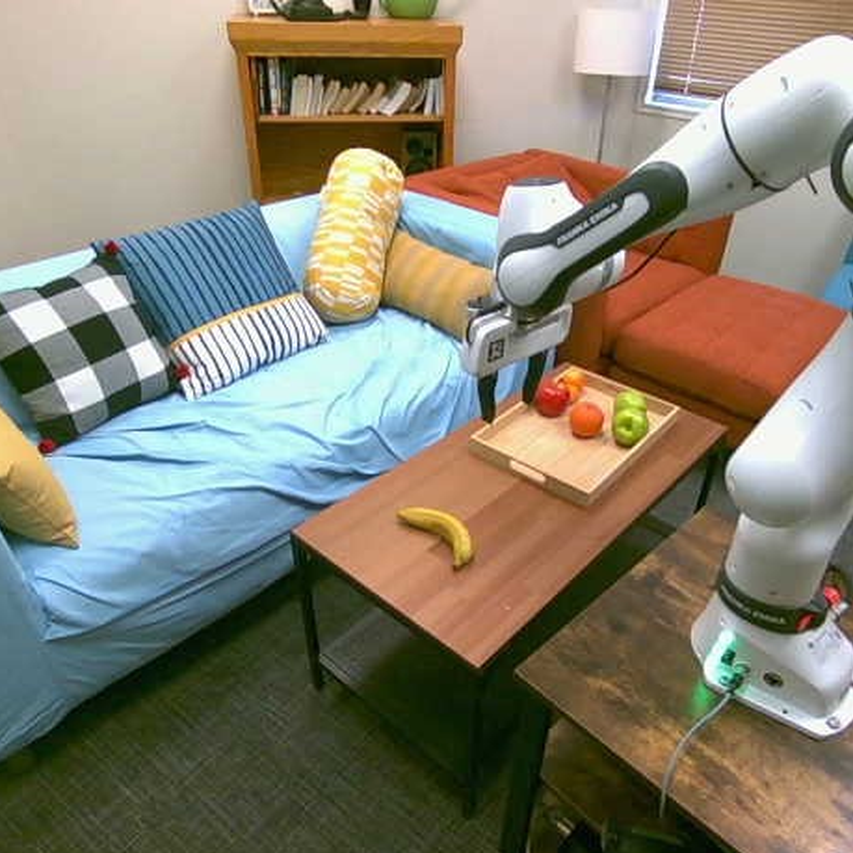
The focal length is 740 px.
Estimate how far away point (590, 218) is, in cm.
79.2
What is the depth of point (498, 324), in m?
1.011
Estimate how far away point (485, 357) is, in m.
1.024
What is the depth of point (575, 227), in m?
0.806
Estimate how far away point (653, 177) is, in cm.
73.9
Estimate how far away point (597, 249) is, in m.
0.799
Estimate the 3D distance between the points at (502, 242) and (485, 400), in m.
0.239
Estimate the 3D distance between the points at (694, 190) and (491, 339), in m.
0.349
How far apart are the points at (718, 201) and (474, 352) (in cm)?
37.3
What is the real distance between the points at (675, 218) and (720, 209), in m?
0.047
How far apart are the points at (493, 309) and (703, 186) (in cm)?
34.0
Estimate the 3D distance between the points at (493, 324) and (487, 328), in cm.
1.1
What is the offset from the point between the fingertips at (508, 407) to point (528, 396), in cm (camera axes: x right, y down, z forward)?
3.4, -1.8, 1.5
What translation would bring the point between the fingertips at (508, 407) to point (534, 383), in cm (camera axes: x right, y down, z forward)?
4.0, -3.8, -0.3
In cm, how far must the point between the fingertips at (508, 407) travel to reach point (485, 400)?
6.3
